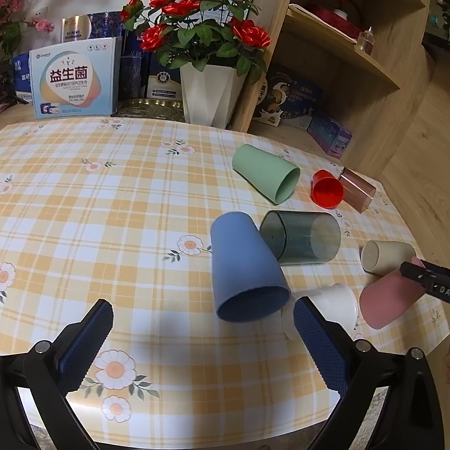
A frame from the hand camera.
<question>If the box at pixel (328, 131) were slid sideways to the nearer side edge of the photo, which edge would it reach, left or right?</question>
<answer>right</answer>
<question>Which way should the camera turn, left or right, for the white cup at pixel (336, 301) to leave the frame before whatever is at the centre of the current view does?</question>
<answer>left</answer>
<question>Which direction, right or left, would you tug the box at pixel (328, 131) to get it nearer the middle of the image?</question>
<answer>left</answer>
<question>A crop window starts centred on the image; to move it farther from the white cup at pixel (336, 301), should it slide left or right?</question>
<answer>left</answer>
